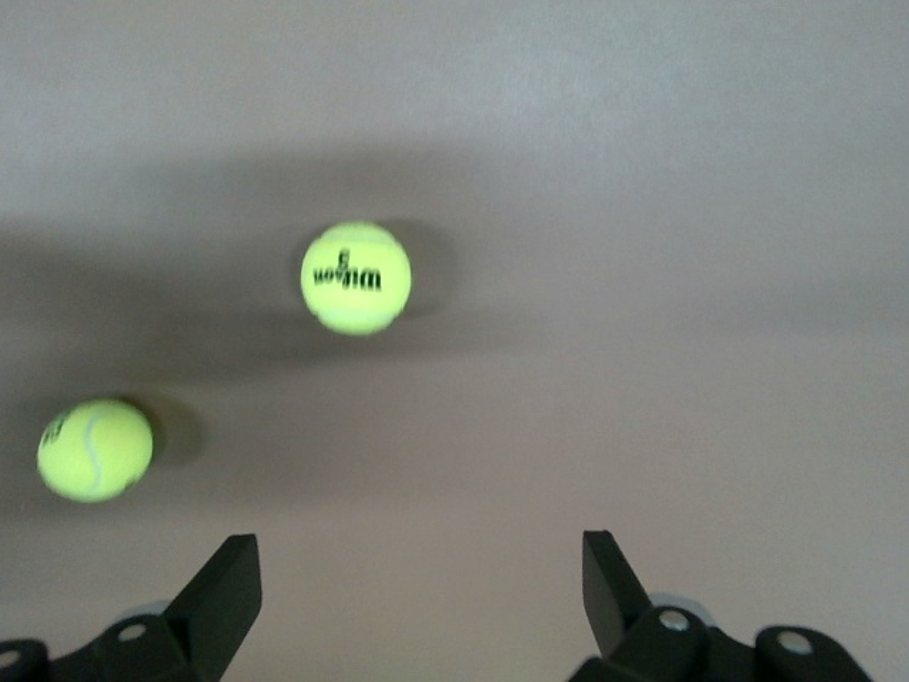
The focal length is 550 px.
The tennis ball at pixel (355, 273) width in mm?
66 mm
